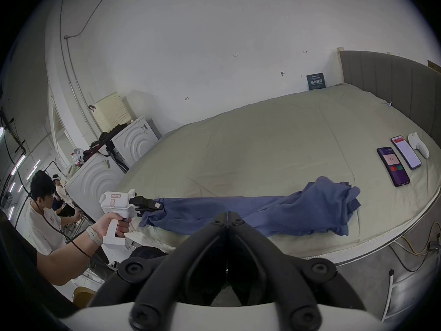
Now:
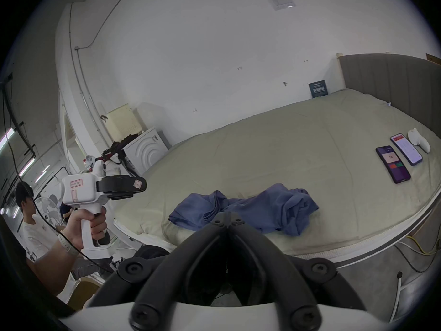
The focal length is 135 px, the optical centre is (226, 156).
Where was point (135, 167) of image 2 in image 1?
[124, 159]
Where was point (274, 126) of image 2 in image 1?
[271, 117]
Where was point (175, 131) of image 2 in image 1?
[165, 119]
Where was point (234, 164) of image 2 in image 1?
[229, 158]
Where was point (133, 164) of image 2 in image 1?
[122, 156]
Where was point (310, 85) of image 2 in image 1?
[308, 77]
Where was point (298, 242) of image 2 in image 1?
[300, 244]
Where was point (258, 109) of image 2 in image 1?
[252, 98]
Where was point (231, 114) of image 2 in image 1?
[224, 103]
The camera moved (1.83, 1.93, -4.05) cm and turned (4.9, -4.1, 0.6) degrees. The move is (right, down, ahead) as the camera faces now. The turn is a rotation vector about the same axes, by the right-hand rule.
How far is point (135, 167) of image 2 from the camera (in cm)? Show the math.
Match in image 1: (124, 159)
Lens distortion: too large to triangulate
Estimated depth ≈ 120.8 cm
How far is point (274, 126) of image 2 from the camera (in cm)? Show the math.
Match in image 1: (271, 117)
Lens distortion: small
Without the rotation = (271, 117) rotated by (-4.9, 4.1, -0.6) degrees = (281, 128)
Parallax in x = 281 - 274 = 7 px, too small to triangulate
Estimated depth ≈ 78.7 cm
